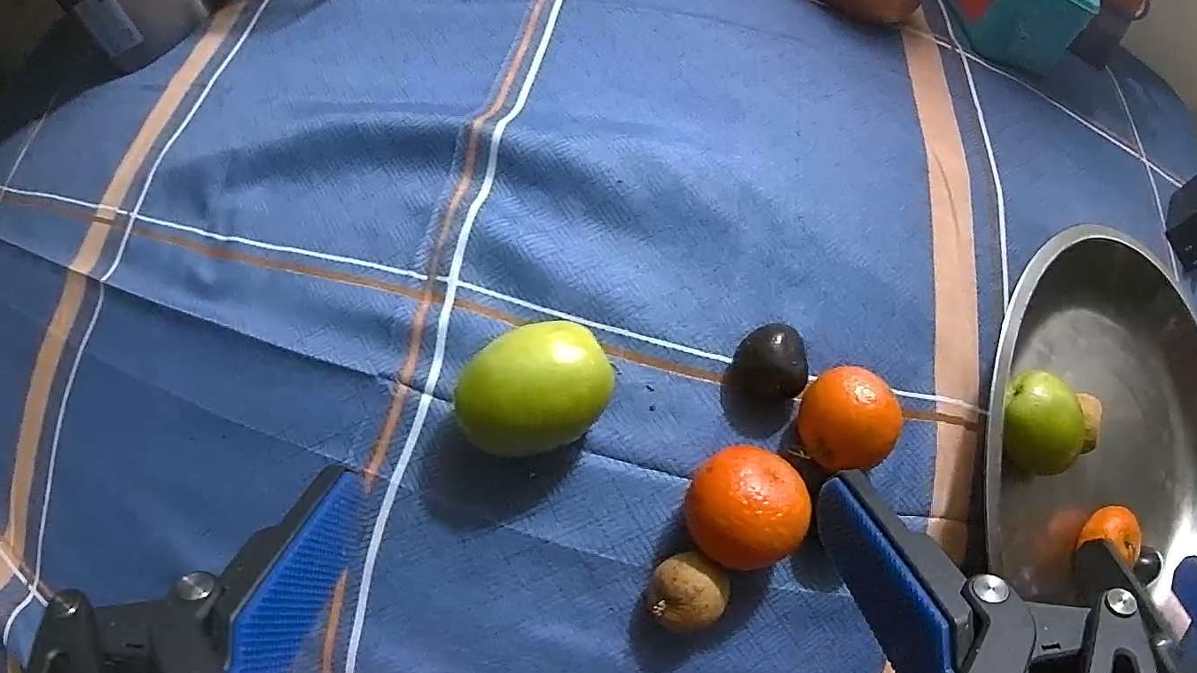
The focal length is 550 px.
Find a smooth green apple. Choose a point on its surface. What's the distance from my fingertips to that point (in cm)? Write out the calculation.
Where the fingertips would meet: pixel (585, 451), depth ≈ 13.1 cm
Smooth green apple: pixel (535, 388), depth ≈ 15.6 cm
Forward = object depth − fingertip depth = 15.6 − 13.1 = 2.5 cm
Right of the fingertips ≈ -1.4 cm
Down from the fingertips ≈ -1.2 cm
Straight-line distance = √(forward² + right² + down²) = √(2.5² + (-1.4)² + (-1.2)²) = 3.1 cm
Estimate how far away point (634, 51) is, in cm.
24.1
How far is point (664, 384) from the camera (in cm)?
18.9
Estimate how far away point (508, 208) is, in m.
0.21
